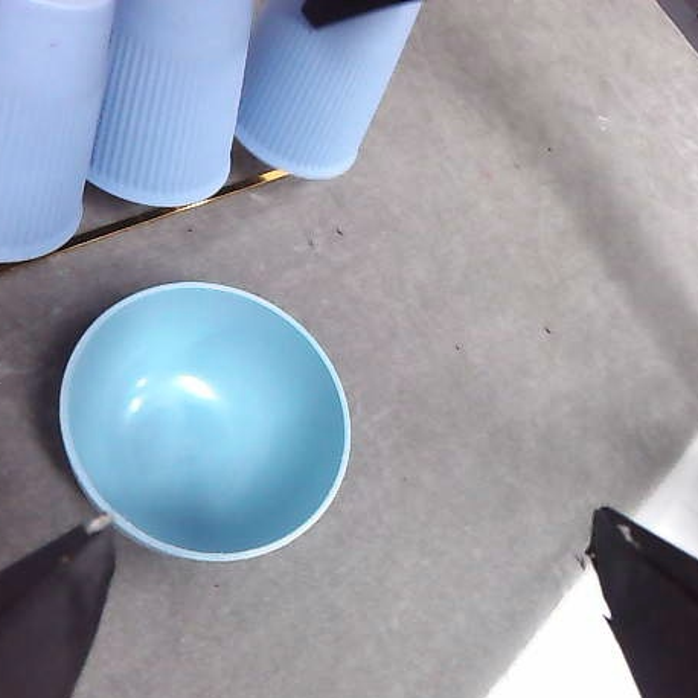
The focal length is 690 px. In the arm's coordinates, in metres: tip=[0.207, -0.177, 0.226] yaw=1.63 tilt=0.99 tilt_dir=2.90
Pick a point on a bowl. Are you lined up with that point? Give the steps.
Bowl: pixel (206, 418)
Spot straight below the gripper: (151, 690)
Gap right in the image ≈ 0.005 m
Gap up in the image ≈ 0.116 m
Image right, in the arm's axes = (cos(yaw), sin(yaw)) = (cos(1.63), sin(1.63)) = (-0.059, 0.998)
Image up, in the arm's axes = (-sin(yaw), cos(yaw)) = (-0.998, -0.059)
Move = gap right × image right + gap up × image up = 0.005 × (-0.059, 0.998) + 0.116 × (-0.998, -0.059) = (-0.116, -0.002) m
Goal = tip + move = (0.207, -0.177) + (-0.116, -0.002) = (0.091, -0.179) m
Length of the move = √((-0.116)² + (-0.002)²) = 0.116 m
Lined up (within 0.02 m)? 0.116 ≥ 0.02, so no
